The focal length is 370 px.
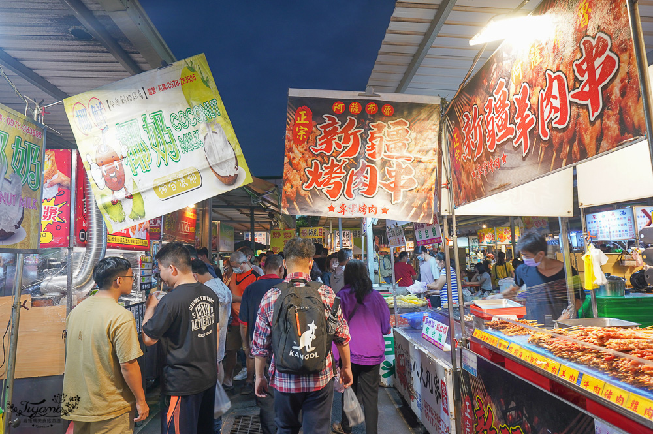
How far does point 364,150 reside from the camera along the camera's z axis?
3.82 metres

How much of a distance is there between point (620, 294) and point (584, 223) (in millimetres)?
1037

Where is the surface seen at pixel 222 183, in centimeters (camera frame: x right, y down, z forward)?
(-99, -32, 354)

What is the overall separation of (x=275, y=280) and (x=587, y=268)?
3.44 m

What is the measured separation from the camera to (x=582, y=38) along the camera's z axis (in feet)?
5.83

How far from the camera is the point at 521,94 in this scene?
2.33m

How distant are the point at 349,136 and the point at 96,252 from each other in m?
3.37

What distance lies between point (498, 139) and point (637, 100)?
3.86 ft

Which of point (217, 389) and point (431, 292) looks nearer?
point (217, 389)

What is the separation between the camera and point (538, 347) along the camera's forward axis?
8.21 feet

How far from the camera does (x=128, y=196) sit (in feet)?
10.7

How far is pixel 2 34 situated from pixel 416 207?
13.7ft

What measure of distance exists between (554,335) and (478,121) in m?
1.68

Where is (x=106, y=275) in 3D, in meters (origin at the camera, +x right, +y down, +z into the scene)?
(-1.80, 0.48, 3.01)

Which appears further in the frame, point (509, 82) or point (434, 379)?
point (434, 379)

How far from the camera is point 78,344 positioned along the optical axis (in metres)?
2.89

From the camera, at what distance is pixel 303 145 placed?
12.5 ft

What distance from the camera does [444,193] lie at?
12.2 ft

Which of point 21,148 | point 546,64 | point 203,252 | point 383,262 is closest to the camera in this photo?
point 546,64

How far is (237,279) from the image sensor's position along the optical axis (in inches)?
242

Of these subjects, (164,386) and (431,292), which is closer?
(164,386)

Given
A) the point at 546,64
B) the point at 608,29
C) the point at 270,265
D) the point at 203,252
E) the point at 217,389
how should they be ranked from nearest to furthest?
the point at 608,29 → the point at 546,64 → the point at 217,389 → the point at 270,265 → the point at 203,252

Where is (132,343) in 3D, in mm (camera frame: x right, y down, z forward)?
(-1538, 1003, 2914)
